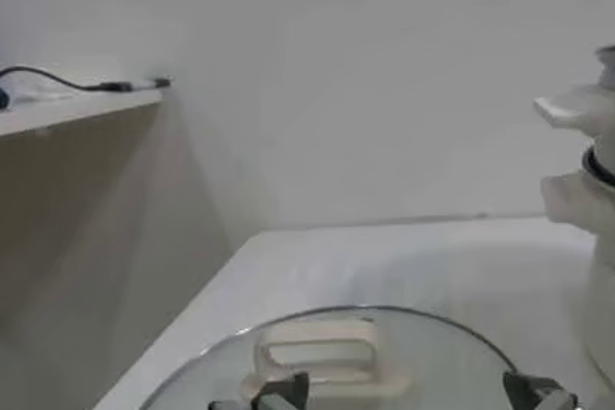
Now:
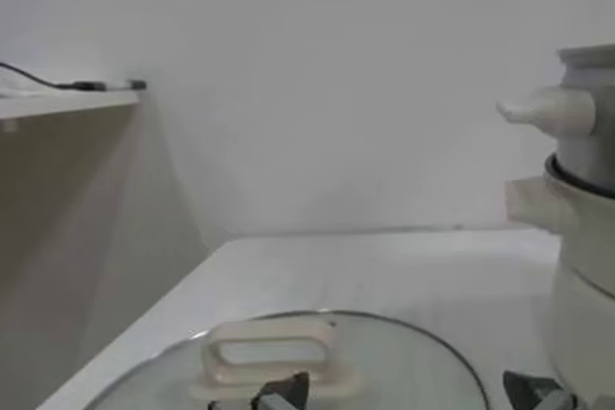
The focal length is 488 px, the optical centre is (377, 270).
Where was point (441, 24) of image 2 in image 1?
[463, 11]
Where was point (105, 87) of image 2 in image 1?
[130, 87]
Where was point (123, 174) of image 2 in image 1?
[150, 173]
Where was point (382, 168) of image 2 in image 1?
[406, 158]
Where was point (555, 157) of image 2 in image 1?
[592, 153]
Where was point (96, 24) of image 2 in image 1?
[118, 24]
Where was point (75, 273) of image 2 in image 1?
[108, 270]
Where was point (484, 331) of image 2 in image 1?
[518, 322]
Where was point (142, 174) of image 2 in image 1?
[169, 172]
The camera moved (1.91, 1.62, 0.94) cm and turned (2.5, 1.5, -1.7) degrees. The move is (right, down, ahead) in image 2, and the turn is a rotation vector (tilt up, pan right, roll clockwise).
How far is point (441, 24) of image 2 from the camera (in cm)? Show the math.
Same point in image 1: (463, 11)
Lens distortion: small
Without the rotation = (463, 11) rotated by (-2.5, -1.5, 1.7) degrees = (455, 41)
Shift in y = 41 - 24 = 17 px
Pixels from centre = 41 - 270 = -229 px
Depth = (focal length × move down - pixels from centre × move ahead) / shift = (488 × 1.62 - (-229) × 0.94) / 17 = (790.56 - (-215.26)) / 17 = 1005.82 / 17 = 59.2 cm
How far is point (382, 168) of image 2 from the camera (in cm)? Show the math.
Same point in image 1: (406, 158)
Lens distortion: small
Without the rotation = (406, 158) rotated by (-2.5, -1.5, 1.7) degrees = (396, 181)
Shift in x = 396 - 382 = 14 px
Pixels from centre = 396 - 377 = 19 px
Depth = (focal length × move right - pixels from centre × move ahead) / shift = (488 × 1.91 - 19 × 0.94) / 14 = (932.08 - 17.86) / 14 = 914.22 / 14 = 65.3 cm
